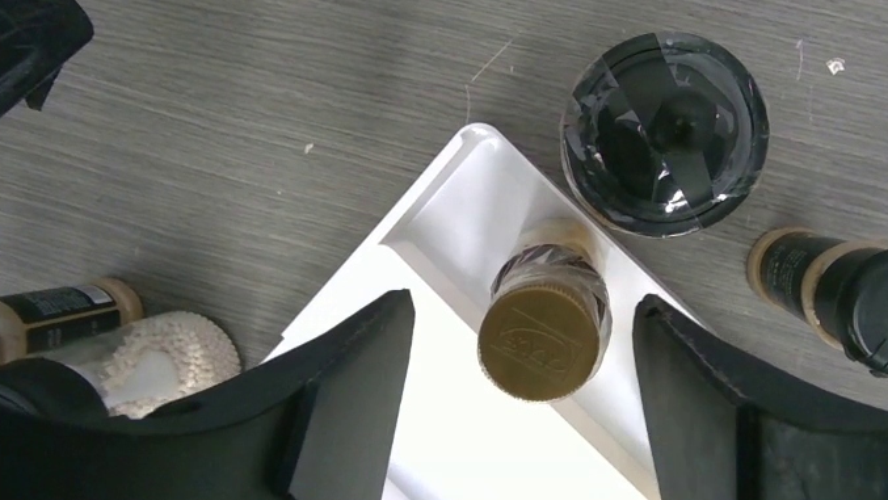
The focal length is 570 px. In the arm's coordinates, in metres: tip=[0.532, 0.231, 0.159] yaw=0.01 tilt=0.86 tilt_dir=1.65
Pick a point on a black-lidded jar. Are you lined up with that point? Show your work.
Black-lidded jar: at (886, 298)
Going straight down, the gripper lands at: (518, 301)
Offset right in the image ≈ 0.110 m
Offset up in the image ≈ -0.003 m
Image right, in the arm's axes = (cos(yaw), sin(yaw)) = (cos(0.01), sin(0.01)) = (1.000, 0.010)
Image up, in the arm's axes = (-sin(yaw), cos(yaw)) = (-0.010, 1.000)
Move = offset right × image right + offset up × image up = 0.110 × (1.000, 0.010) + (-0.003) × (-0.010, 1.000) = (0.110, -0.002) m
Goal = tip + move = (0.532, 0.231) + (0.110, -0.002) = (0.642, 0.229) m
Length of the move = √(0.110² + (-0.002)²) = 0.110 m
Lined up (within 0.02 m)? 0.110 ≥ 0.02, so no
